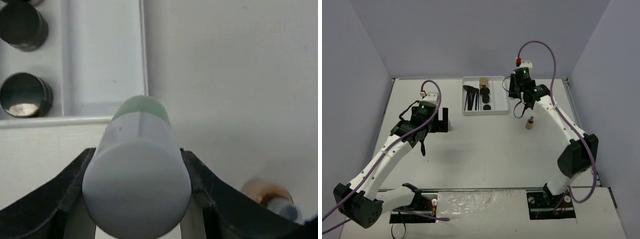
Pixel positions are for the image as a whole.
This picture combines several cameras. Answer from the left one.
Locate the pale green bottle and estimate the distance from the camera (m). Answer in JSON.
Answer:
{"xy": [136, 194], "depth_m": 0.100}

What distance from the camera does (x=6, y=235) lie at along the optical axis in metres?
0.061

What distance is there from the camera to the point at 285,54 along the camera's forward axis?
15.07 inches

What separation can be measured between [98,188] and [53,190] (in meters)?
0.012

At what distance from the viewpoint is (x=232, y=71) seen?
382mm

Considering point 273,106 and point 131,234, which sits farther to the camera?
point 273,106

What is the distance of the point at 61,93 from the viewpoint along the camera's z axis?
37.9 centimetres

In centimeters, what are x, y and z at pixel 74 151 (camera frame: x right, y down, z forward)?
(-8.8, 3.3, 37.7)

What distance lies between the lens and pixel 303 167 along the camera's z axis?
376 mm

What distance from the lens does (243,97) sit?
1.247 ft

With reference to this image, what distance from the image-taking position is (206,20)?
385 millimetres

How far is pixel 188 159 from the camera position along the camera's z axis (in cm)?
12.7

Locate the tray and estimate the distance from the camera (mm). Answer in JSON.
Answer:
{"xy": [99, 4], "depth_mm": 384}

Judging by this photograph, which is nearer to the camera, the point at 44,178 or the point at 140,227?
the point at 140,227

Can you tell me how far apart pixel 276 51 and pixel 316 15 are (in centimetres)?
5.7

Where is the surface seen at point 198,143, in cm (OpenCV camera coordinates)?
(4.0, 2.4, 37.8)

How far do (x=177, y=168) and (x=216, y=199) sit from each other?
0.015m

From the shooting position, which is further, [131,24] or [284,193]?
[131,24]

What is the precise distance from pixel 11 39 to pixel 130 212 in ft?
0.998
